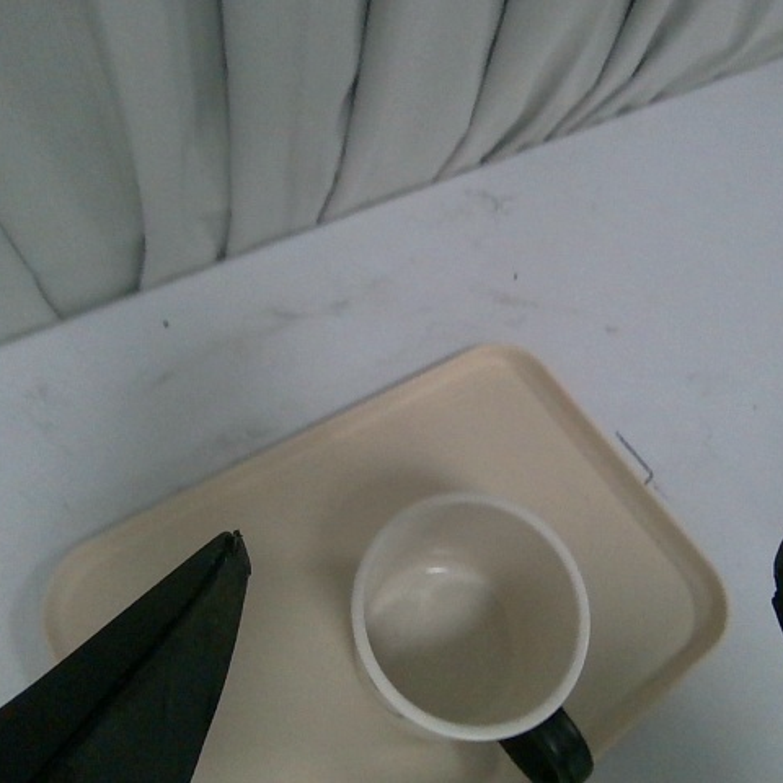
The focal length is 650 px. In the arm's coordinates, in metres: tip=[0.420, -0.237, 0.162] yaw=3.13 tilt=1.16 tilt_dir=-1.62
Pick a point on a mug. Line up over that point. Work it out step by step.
Mug: pixel (468, 596)
Spot straight below the gripper: (404, 732)
Error right in the image ≈ 0.036 m
Error up in the image ≈ 0.075 m
Image right, in the arm's axes = (cos(yaw), sin(yaw)) = (cos(3.13), sin(3.13)) = (-1.000, 0.012)
Image up, in the arm's axes = (-sin(yaw), cos(yaw)) = (-0.012, -1.000)
Move = error right · image right + error up · image up = 0.036 · (-1.000, 0.012) + 0.075 · (-0.012, -1.000) = (-0.037, -0.075) m
New position = tip + move = (0.420, -0.237) + (-0.037, -0.075) = (0.383, -0.312) m
Length of the move = √((-0.037)² + (-0.075)²) = 0.084 m
Lined up already (within 0.02 m)? 0.084 ≥ 0.02, so no
